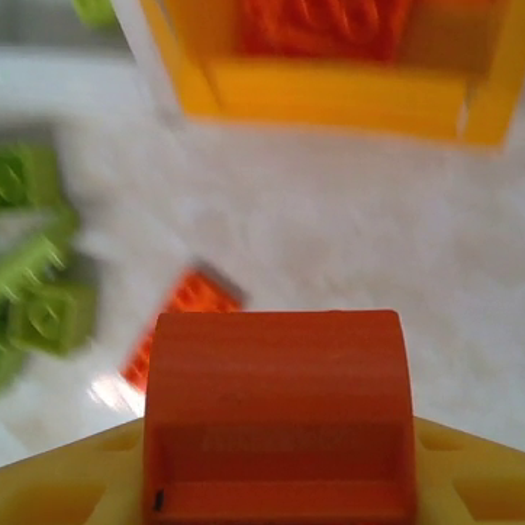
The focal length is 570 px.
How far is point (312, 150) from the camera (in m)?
0.245
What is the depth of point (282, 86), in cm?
20.3
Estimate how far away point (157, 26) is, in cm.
18.8
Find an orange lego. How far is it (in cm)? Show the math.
Position in the image: (279, 463)
Opposite edges: (144, 440), (414, 440)
Size in pixels = 414 - 144 = 270 px
Actual size ≈ 3.3 cm
Distance from the camera = focal length * actual size / size in pixels = 570 * 3.3 / 270 = 7.0 cm
